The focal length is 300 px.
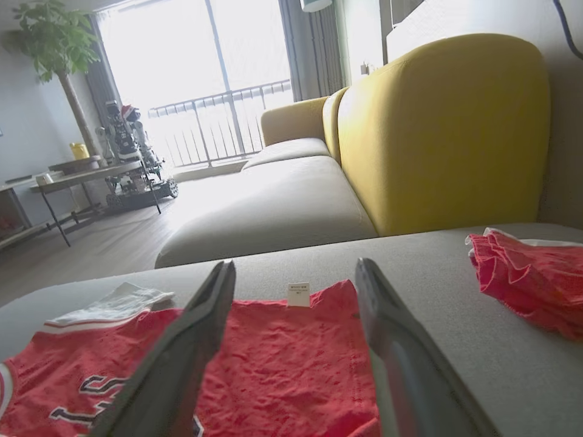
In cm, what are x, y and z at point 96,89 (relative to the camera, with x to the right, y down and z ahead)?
(-239.0, -158.3, 375.6)

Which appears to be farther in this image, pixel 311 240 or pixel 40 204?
pixel 40 204

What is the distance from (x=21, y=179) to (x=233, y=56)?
2609mm

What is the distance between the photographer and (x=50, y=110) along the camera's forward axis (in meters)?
3.094

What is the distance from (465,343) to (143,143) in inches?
128.43

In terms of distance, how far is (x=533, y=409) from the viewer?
0.197 metres

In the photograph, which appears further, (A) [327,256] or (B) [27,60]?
(B) [27,60]

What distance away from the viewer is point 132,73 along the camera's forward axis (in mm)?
3877

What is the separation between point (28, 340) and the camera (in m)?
0.387

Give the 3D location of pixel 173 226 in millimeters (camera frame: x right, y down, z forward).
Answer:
(-862, 58, 2192)

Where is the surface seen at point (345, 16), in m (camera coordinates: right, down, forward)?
(0.495, -1.854, 2.882)

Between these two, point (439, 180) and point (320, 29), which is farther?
point (320, 29)

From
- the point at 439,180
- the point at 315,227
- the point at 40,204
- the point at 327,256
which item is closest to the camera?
the point at 327,256

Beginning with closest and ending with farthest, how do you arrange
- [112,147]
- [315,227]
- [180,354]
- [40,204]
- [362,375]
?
1. [180,354]
2. [362,375]
3. [315,227]
4. [40,204]
5. [112,147]

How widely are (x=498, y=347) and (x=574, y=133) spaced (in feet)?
1.579

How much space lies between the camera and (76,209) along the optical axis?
2.782 metres

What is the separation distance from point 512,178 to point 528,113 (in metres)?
0.118

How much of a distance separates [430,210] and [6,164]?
334.3 cm

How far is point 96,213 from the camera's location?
2953mm

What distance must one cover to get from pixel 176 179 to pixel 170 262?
141.74 inches

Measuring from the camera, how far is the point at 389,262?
41.6 cm

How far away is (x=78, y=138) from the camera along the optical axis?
134.02 inches

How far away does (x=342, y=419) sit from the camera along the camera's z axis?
8.24 inches
